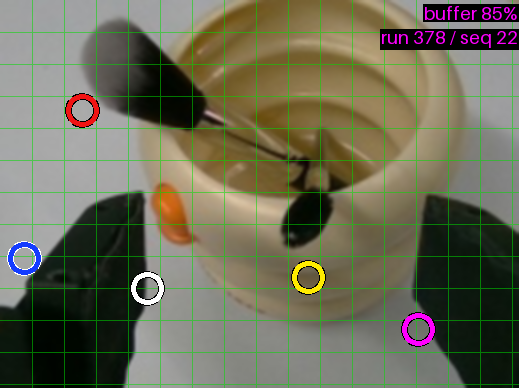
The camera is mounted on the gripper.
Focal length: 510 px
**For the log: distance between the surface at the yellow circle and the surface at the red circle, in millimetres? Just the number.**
185

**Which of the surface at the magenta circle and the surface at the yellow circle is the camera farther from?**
surface at the magenta circle

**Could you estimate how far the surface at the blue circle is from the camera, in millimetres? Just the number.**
249

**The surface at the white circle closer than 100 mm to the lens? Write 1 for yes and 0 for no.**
0

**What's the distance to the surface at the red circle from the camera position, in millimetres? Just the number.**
287

